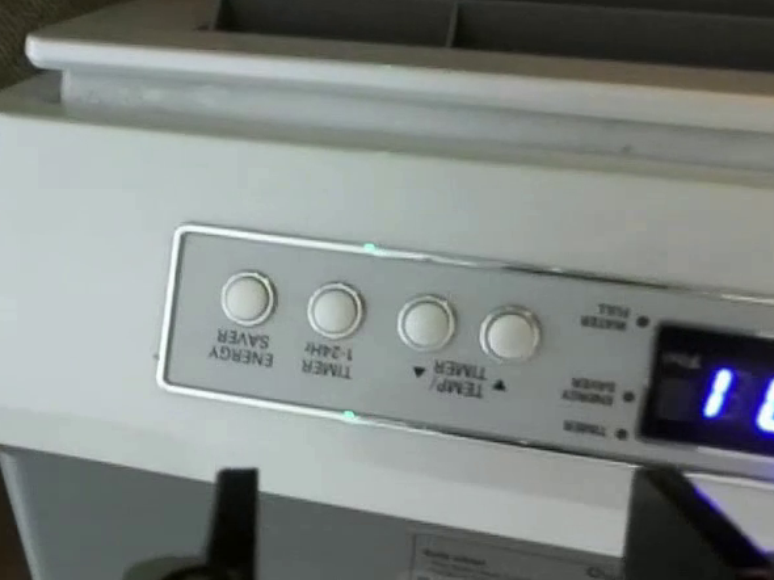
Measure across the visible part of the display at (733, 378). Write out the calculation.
Actual size ≈ 3.0 cm
Edges: (723, 448), (740, 333)
Size in the image = √((740 - 723)² + (448 - 333)²) = 116 px
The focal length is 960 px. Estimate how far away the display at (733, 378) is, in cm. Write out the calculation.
Depth = focal length · actual size / size in the image = 960 · 3.0 / 116 = 24.8 cm
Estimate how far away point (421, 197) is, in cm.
26.3
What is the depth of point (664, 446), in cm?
25.4
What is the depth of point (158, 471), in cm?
28.9
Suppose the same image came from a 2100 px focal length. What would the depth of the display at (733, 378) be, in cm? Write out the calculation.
Depth = focal length · actual size / size in the image = 2100 · 3.0 / 116 = 54.3 cm
